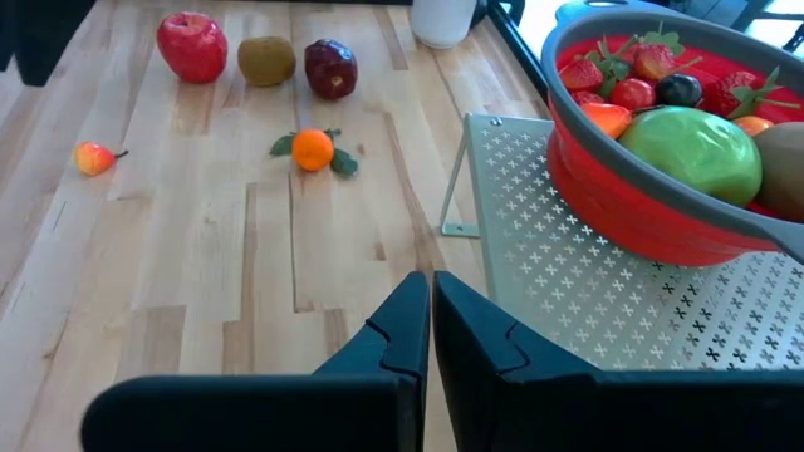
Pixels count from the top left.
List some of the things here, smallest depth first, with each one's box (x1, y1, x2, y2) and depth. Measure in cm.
red colander: [541, 1, 804, 266], 20.2 cm
green apple: [619, 107, 763, 207], 20.3 cm
brown kiwi: [754, 122, 804, 222], 21.3 cm
perforated metal rack: [441, 116, 804, 369], 22.5 cm
yellow red cherry: [732, 116, 774, 137], 24.2 cm
black olive: [655, 74, 702, 107], 24.3 cm
strawberry: [572, 90, 606, 105], 24.9 cm
strawberry: [633, 44, 675, 80], 25.5 cm
strawberry: [559, 58, 603, 92], 25.8 cm
strawberry: [698, 68, 800, 119], 26.5 cm
yellow red cherry: [74, 142, 128, 177], 40.0 cm
red apple: [157, 11, 227, 83], 47.4 cm
red apple: [305, 39, 358, 100], 48.6 cm
brown kiwi: [237, 36, 295, 87], 49.7 cm

